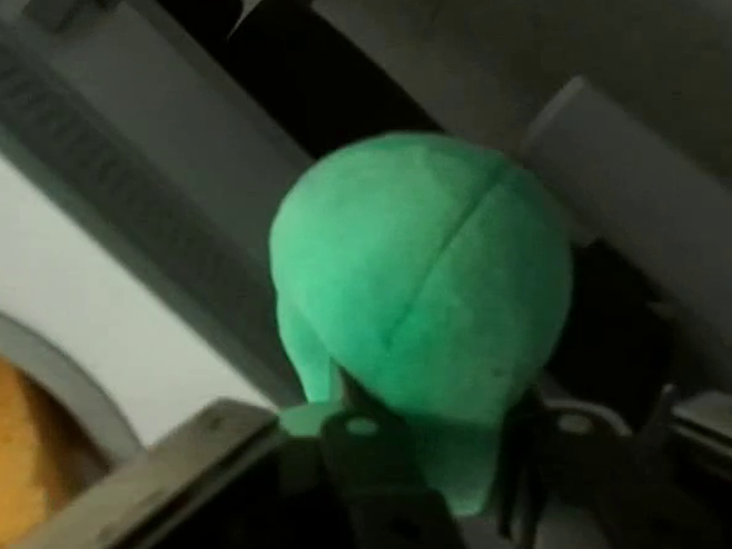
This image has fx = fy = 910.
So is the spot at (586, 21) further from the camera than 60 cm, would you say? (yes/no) yes
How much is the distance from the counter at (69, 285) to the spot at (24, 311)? approx. 1.6 cm
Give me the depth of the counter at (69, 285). approx. 23.6 cm
